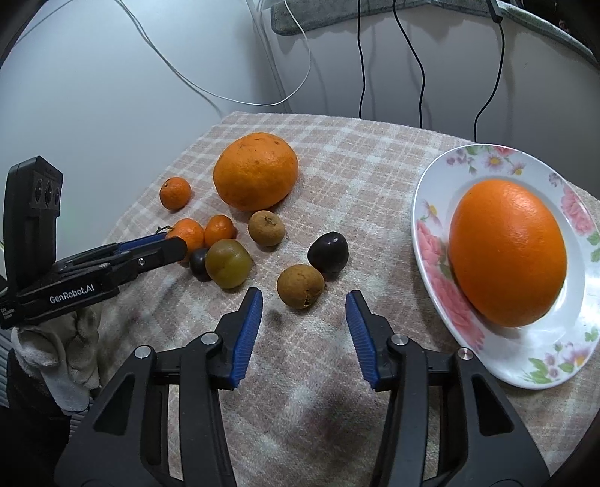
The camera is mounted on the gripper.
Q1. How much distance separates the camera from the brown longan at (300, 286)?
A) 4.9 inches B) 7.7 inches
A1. A

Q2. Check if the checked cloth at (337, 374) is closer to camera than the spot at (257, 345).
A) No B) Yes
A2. B

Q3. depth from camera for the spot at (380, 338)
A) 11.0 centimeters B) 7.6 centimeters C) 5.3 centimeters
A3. B

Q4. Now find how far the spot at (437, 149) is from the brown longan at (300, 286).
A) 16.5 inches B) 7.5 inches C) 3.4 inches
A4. B

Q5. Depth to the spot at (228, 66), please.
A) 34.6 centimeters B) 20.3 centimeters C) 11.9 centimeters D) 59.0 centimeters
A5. A

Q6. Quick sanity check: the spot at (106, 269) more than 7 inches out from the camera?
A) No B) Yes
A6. A

